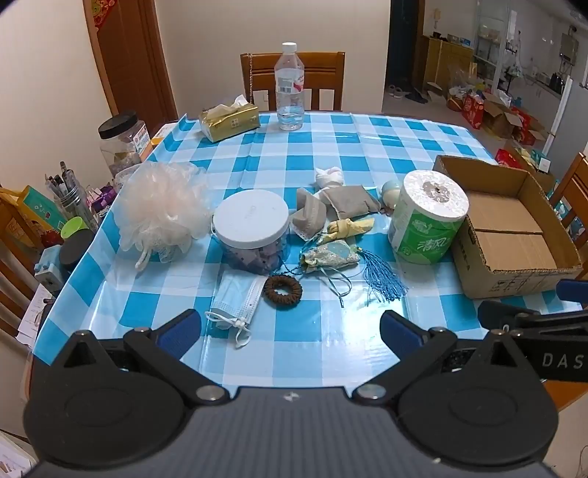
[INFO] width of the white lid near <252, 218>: 0.094 m
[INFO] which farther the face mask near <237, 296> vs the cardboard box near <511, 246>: The cardboard box
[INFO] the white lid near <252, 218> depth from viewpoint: 0.330 m
